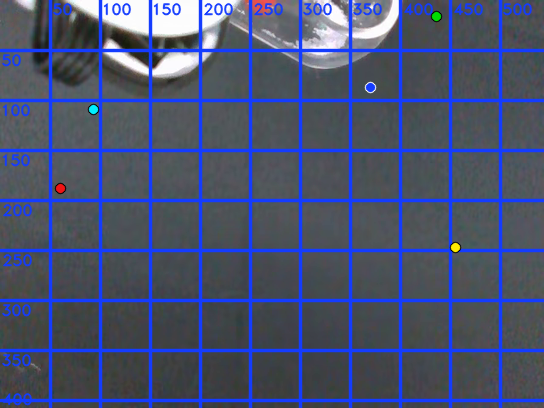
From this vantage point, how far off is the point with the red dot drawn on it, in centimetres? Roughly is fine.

28 cm

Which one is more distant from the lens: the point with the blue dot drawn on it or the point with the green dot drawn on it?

the point with the green dot drawn on it

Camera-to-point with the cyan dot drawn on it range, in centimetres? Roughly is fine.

31 cm

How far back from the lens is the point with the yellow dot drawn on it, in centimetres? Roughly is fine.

36 cm

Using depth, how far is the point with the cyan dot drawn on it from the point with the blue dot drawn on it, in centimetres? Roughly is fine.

20 cm

